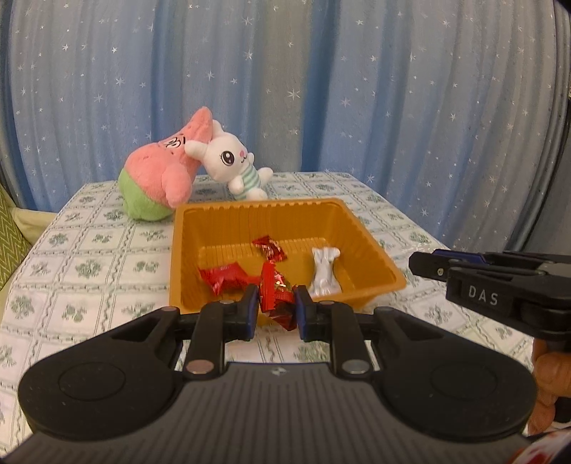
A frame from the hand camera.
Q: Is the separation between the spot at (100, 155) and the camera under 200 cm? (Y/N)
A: Y
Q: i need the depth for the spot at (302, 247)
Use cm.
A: Estimated at 43.7 cm.
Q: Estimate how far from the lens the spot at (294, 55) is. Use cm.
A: Approximately 58.7 cm.
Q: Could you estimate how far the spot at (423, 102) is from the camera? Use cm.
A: Depth: 71.6 cm.
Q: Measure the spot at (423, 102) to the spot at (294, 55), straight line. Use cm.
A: About 45.5 cm apart.
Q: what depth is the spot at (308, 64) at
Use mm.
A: The depth is 603 mm.
